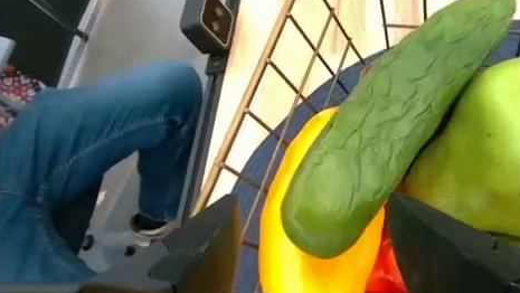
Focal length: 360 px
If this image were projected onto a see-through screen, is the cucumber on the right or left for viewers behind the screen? left
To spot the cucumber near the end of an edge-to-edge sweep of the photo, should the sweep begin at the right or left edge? left
